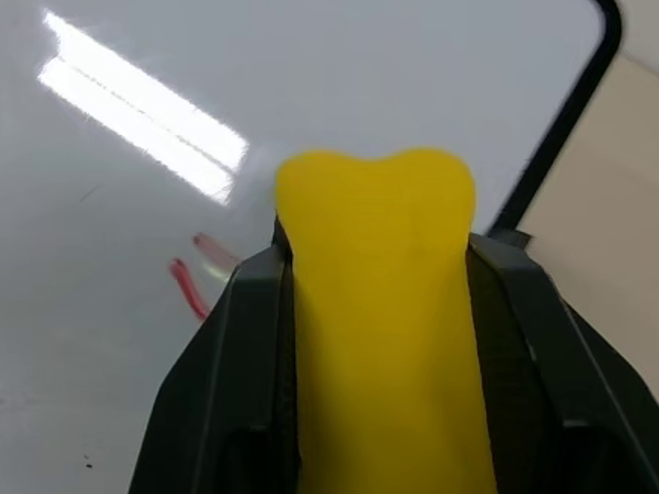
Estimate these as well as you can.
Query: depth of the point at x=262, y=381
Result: 6.6 cm.
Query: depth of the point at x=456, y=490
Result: 8.0 cm.
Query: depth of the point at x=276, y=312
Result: 7.5 cm.
